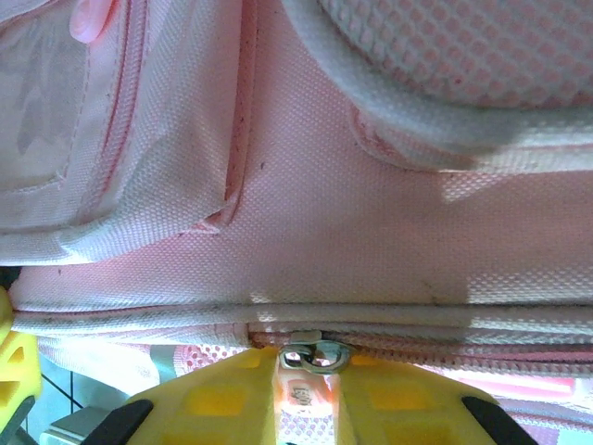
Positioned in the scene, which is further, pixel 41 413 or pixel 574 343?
pixel 41 413

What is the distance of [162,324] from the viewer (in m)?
0.085

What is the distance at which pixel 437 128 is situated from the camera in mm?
62

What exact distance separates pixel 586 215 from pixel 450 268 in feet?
0.082

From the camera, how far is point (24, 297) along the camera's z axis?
10.5 centimetres

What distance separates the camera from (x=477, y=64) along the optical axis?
5.9 centimetres

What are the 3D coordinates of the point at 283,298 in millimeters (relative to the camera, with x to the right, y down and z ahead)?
(-3, 15, 77)

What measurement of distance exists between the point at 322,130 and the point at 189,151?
0.028m

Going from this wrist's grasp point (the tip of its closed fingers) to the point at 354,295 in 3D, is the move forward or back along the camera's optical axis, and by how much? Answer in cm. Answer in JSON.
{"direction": "back", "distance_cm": 2.1}

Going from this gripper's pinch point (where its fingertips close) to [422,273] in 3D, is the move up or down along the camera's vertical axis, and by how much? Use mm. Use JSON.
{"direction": "up", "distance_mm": 25}

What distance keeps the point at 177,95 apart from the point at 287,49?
1.04 inches

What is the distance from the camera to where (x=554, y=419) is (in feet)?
0.285

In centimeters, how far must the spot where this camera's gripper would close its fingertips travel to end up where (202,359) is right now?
2.9

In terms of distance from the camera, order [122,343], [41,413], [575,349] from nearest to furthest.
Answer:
[575,349] → [122,343] → [41,413]

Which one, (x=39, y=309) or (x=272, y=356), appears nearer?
(x=272, y=356)

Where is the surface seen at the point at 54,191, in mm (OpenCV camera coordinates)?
(-71, -10, 106)

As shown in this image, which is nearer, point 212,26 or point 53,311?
point 212,26

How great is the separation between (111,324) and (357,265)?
6.3cm

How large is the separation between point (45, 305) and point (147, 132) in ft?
0.202

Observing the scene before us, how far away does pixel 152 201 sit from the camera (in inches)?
2.94

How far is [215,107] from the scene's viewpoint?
7.8cm

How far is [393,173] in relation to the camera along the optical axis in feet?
0.242

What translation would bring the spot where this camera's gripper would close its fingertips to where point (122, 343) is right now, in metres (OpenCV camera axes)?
(-0.053, 0.000, 0.014)

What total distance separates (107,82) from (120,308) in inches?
2.48

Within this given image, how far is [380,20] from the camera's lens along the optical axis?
0.204ft

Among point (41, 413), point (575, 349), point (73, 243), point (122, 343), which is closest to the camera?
point (575, 349)

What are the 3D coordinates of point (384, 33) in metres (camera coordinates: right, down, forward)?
(0.015, -0.033, 0.062)
